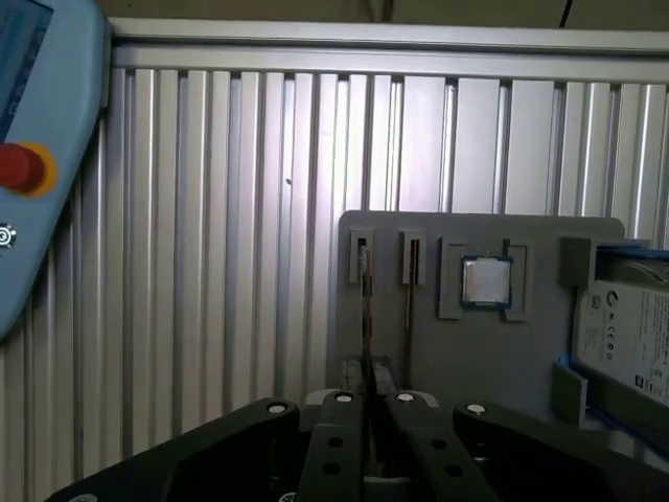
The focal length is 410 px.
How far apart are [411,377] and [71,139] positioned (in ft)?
0.941

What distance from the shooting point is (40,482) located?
326 millimetres

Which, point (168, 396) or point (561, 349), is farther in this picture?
point (168, 396)

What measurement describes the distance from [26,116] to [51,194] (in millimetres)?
53

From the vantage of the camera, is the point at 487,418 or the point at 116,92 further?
the point at 116,92

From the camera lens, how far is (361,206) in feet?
0.996

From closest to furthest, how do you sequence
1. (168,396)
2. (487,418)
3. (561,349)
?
1. (487,418)
2. (561,349)
3. (168,396)

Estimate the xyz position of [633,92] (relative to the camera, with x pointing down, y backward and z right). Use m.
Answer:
(-0.117, -0.293, 0.214)

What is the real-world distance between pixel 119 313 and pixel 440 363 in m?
0.244

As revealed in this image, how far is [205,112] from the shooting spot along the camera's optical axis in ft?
0.996

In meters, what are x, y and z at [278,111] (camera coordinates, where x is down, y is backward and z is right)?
(-0.106, -0.302, -0.042)

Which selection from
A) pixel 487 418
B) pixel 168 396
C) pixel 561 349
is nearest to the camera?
pixel 487 418

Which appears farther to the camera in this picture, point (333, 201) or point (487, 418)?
point (333, 201)

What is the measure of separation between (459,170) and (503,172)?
0.105ft

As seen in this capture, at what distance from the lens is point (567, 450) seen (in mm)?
92

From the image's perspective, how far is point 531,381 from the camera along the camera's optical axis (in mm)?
299

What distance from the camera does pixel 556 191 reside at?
0.299m

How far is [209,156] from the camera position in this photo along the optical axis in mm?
306

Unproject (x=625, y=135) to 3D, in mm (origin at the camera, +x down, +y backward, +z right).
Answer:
(-87, -295, 210)

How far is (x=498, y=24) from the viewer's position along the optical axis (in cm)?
29.8

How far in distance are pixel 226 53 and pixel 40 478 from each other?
0.361m

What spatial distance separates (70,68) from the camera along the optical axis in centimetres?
27.0

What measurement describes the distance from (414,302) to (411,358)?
4.1 centimetres
